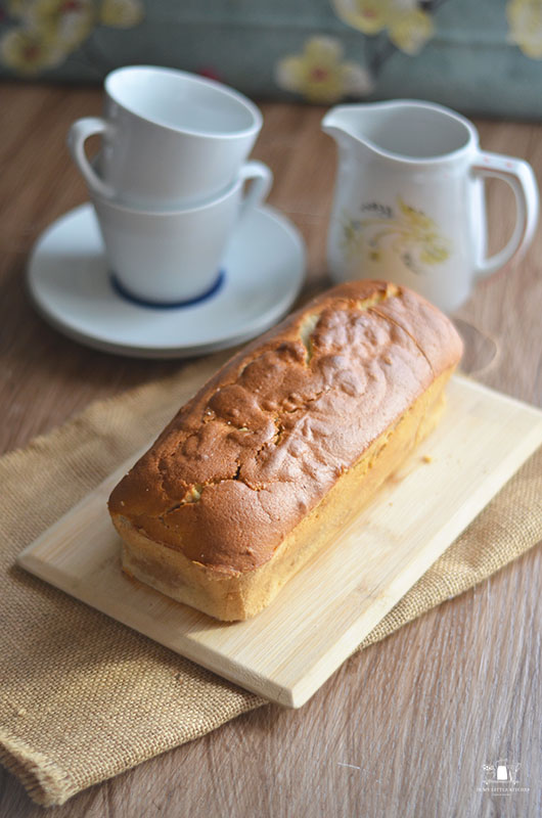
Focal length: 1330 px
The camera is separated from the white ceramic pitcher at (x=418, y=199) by 71.3 centimeters.
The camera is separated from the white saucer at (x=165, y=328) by 74.5 centimeters.
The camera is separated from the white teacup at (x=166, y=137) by 68.8 centimeters.
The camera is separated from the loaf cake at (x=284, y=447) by 60.3 centimeters.
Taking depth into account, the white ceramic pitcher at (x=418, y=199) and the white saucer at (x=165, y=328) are 15.7 centimeters apart.
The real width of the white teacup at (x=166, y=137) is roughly 7.6 centimeters.
